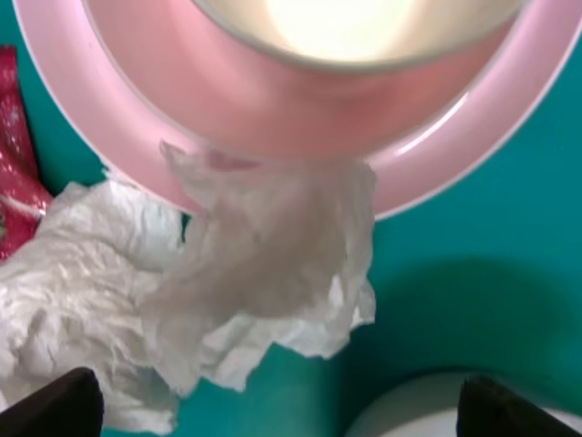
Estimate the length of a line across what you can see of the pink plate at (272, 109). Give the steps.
Real size ≈ 9.4 cm
Edges: (99, 41), (452, 103)
Size in the image = √((452 − 99)² + (103 − 41)²) = 358 px
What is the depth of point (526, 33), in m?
0.146
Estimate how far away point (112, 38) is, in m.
0.129
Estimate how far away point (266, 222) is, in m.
0.129
